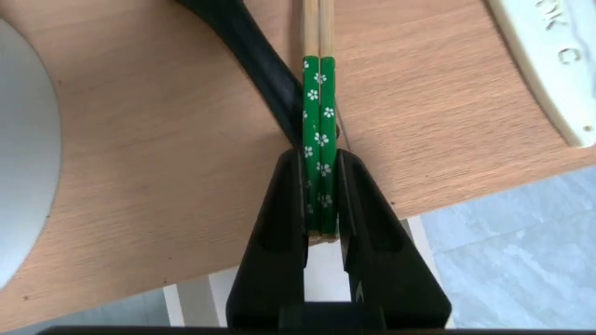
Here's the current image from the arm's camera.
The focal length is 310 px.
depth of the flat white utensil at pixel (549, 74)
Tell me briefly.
From the lens, the flat white utensil at pixel (549, 74) is about 15.4 centimetres away.
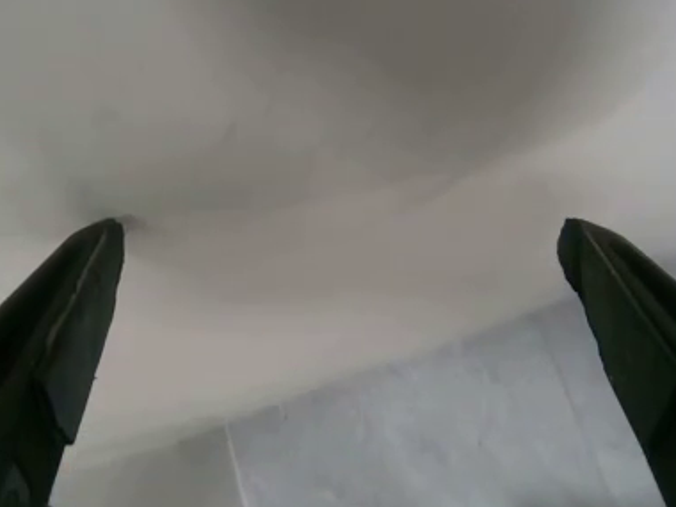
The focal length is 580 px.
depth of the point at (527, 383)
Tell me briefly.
From the lens, the point at (527, 383) is about 69.7 centimetres away.
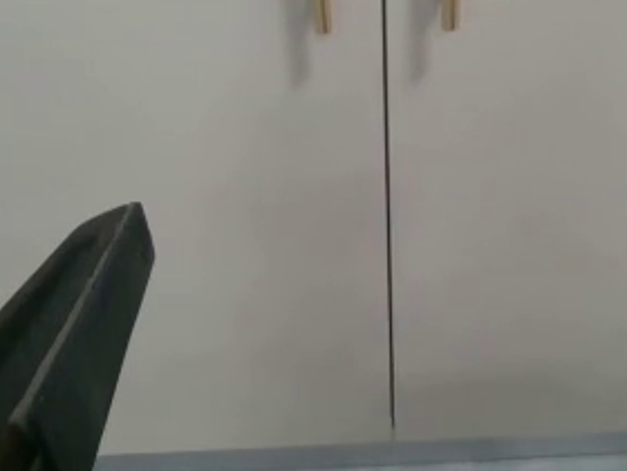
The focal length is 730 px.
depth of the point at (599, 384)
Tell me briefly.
From the lens, the point at (599, 384) is about 70.0 centimetres away.
